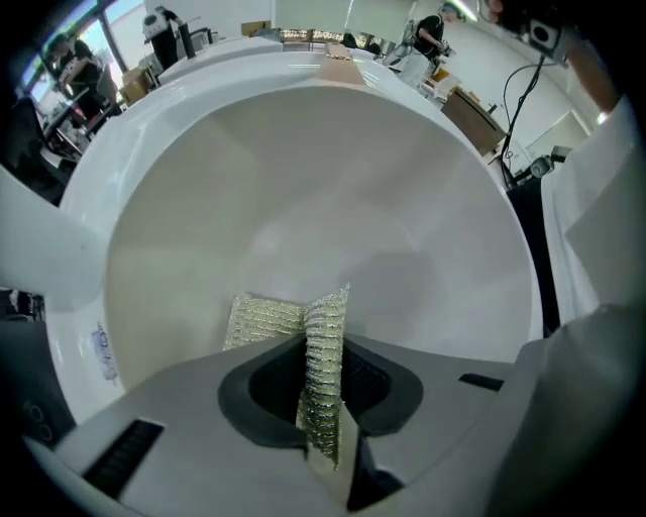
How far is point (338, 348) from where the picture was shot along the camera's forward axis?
8.9 centimetres

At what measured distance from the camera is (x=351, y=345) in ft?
0.280
